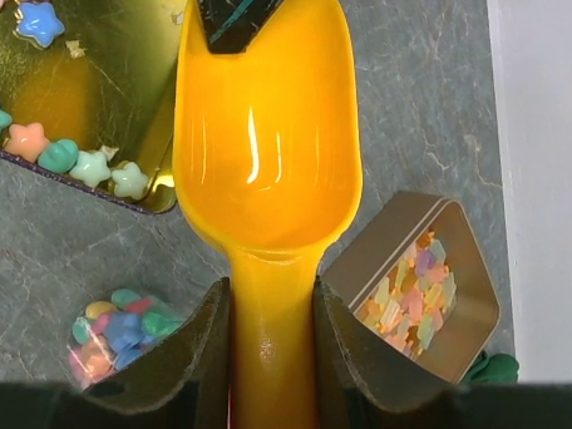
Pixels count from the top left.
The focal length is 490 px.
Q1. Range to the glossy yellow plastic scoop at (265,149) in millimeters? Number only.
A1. 159

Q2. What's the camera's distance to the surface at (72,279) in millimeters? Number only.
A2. 317

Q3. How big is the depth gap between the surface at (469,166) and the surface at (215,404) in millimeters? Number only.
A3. 475

